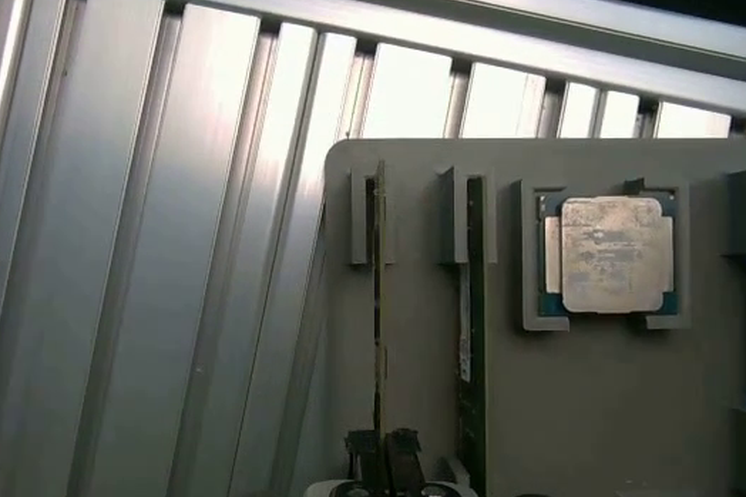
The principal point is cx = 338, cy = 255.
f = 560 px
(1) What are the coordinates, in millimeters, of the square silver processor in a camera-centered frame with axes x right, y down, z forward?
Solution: (103, -1, 208)
